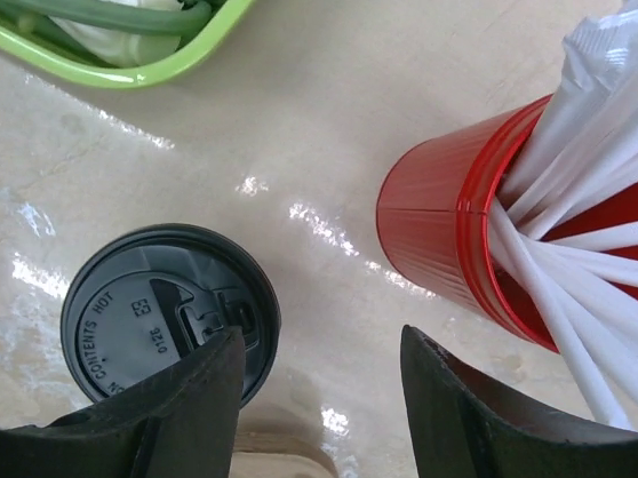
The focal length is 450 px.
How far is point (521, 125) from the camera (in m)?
0.16
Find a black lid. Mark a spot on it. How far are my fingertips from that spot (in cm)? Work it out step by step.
Where the fingertips would meet: at (321, 335), depth ≈ 14.9 cm
Black lid: at (158, 292), depth ≈ 17.2 cm
Ahead = object depth - fingertip depth = 17.2 - 14.9 = 2.3 cm
Right of the fingertips ≈ -6.3 cm
Down from the fingertips ≈ -1.4 cm
Total distance = sqrt(ahead^2 + right^2 + down^2) = sqrt(2.3^2 + (-6.3)^2 + (-1.4)^2) = 6.9 cm
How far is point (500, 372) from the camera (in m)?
0.34
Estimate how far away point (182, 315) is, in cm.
17.5
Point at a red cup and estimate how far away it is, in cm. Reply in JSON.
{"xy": [437, 193], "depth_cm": 19.9}
